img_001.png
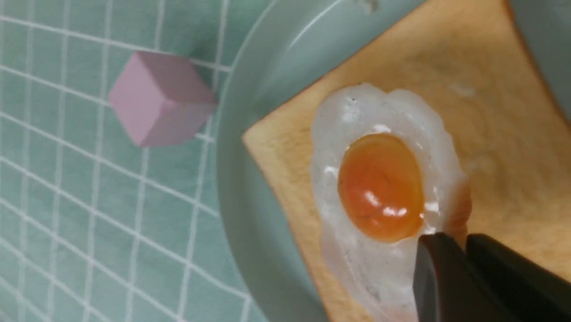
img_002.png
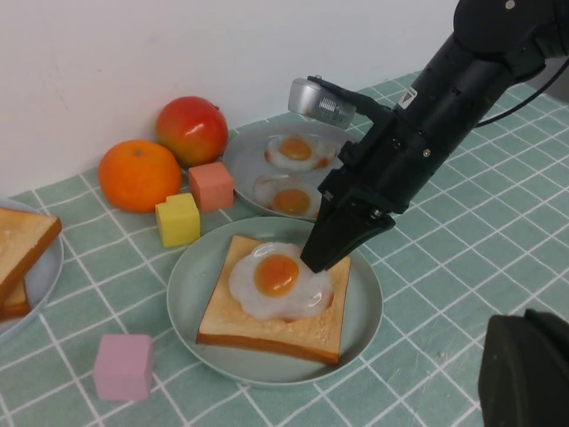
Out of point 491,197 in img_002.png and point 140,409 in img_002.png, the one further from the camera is point 491,197 in img_002.png.
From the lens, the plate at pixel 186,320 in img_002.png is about 447 millimetres away.
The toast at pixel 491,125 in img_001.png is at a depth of 136 millimetres.
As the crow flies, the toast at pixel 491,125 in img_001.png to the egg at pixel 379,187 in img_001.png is 43 millimetres.
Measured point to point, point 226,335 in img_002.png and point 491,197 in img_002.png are 385 millimetres apart.
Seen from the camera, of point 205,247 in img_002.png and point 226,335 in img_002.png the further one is point 205,247 in img_002.png.
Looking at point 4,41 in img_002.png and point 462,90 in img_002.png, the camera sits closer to point 462,90 in img_002.png.
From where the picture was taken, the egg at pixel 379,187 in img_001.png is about 132 millimetres away.
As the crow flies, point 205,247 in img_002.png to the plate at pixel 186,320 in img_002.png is 79 millimetres.
